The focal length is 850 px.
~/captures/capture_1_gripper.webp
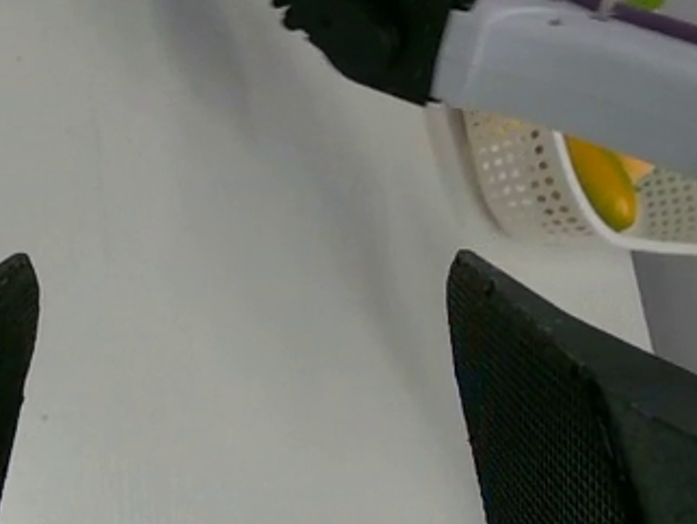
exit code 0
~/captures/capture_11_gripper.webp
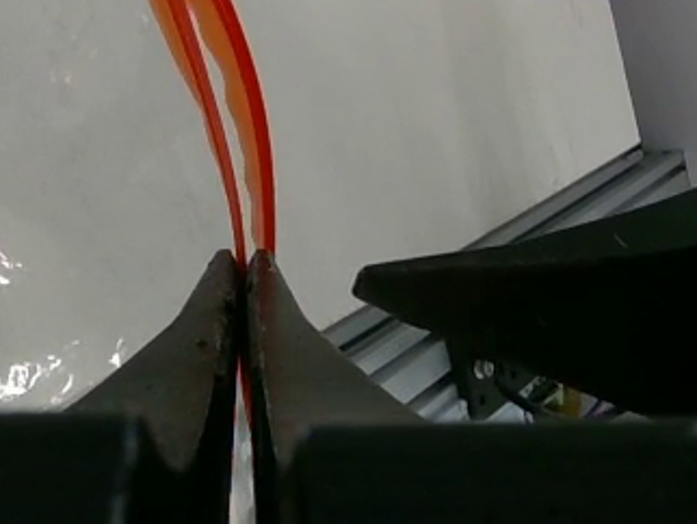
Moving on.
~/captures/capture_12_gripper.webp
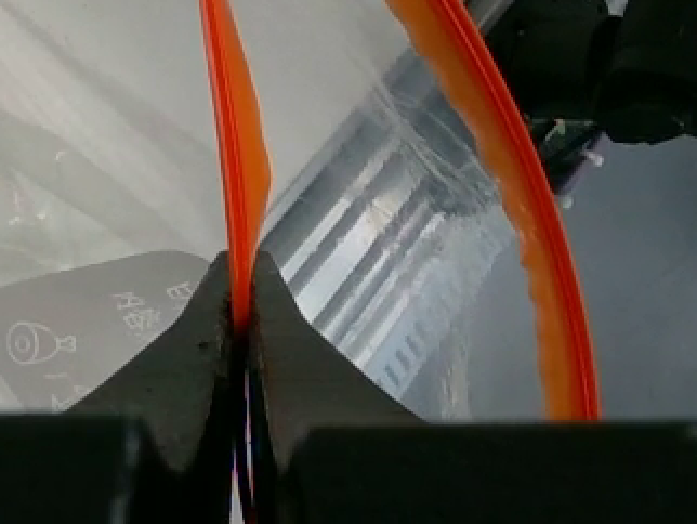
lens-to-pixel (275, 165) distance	427 mm
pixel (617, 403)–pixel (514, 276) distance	195 mm
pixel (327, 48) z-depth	438 mm
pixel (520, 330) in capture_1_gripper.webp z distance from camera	116 mm
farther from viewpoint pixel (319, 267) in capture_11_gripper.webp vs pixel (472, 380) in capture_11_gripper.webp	Pixel (472, 380) in capture_11_gripper.webp
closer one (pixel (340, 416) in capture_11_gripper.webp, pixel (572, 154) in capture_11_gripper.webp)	Pixel (340, 416) in capture_11_gripper.webp
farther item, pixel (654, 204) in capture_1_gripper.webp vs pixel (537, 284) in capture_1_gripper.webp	Pixel (654, 204) in capture_1_gripper.webp
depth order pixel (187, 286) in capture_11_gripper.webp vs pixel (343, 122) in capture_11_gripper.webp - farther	Pixel (343, 122) in capture_11_gripper.webp
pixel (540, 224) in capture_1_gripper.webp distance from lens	655 mm
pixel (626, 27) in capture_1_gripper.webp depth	368 mm
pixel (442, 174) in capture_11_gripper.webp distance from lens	571 mm
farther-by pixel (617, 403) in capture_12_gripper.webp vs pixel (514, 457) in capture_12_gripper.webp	678 mm
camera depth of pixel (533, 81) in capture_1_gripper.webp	380 mm
